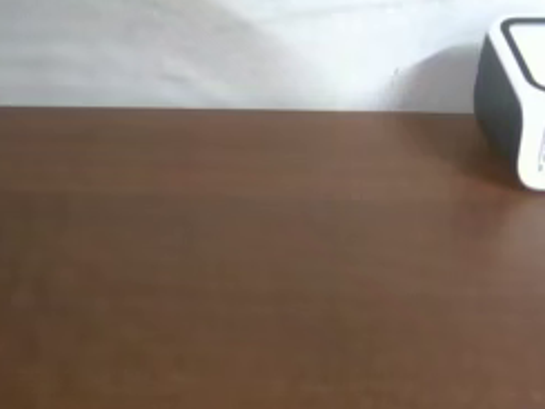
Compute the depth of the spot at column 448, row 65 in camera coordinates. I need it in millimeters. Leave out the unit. 631
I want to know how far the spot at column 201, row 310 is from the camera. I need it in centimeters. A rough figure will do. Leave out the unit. 40
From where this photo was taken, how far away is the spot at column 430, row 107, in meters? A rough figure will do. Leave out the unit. 0.65
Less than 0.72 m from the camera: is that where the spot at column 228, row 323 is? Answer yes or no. Yes.
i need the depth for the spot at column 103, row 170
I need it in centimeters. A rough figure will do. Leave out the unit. 53
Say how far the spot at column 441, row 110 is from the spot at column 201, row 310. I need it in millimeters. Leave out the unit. 344
